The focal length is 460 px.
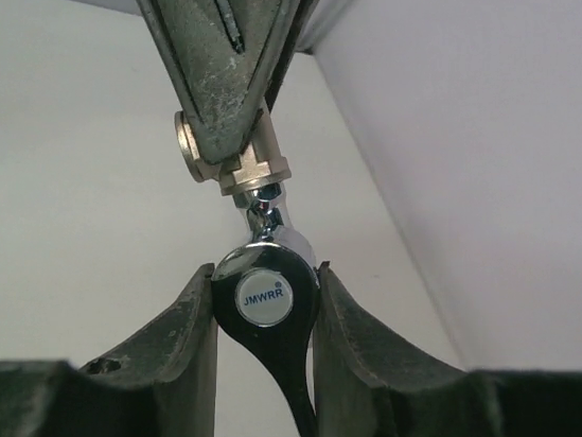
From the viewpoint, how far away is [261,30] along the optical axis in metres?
0.14

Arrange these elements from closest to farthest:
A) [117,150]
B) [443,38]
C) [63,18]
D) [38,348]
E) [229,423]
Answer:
[38,348] < [229,423] < [117,150] < [63,18] < [443,38]

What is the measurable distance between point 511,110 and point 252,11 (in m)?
0.62

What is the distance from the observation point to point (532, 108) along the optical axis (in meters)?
0.64

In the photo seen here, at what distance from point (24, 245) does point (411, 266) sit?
0.57 metres

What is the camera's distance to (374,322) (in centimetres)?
9.8

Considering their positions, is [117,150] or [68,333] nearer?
[68,333]

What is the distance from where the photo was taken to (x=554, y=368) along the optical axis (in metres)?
0.64

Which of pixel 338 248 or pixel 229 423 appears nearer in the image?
pixel 229 423

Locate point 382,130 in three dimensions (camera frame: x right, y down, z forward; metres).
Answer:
(0.163, -0.157, 0.831)

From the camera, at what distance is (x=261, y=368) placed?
0.51m

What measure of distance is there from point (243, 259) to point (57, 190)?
410 mm

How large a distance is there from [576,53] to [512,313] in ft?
1.19

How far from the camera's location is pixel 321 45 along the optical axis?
92.4 cm

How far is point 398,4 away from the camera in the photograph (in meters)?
0.79

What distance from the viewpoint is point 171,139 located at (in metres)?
0.59

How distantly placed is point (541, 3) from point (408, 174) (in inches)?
11.97

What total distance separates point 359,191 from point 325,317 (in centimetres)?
68.7

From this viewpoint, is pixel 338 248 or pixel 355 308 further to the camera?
pixel 338 248

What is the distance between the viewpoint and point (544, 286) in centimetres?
64.4

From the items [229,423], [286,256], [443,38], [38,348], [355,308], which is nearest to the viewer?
[355,308]

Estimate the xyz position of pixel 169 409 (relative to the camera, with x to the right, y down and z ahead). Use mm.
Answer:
(-14, 22, 52)

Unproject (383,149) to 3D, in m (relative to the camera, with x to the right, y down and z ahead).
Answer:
(0.165, -0.125, 0.833)
